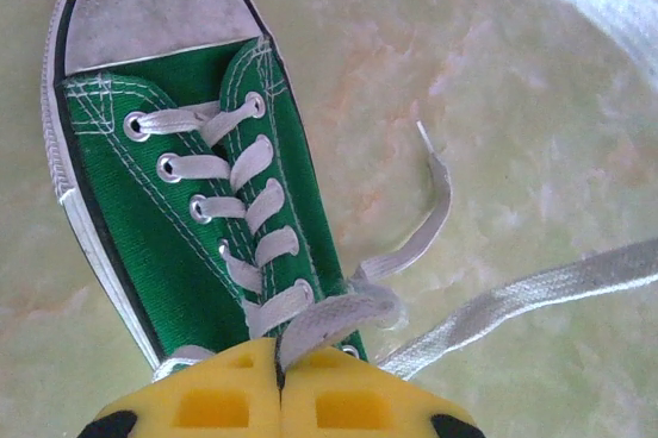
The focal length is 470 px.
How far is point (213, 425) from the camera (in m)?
0.072
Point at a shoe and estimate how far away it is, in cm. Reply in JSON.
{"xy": [187, 189], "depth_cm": 15.4}
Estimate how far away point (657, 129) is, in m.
0.310
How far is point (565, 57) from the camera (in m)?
0.291
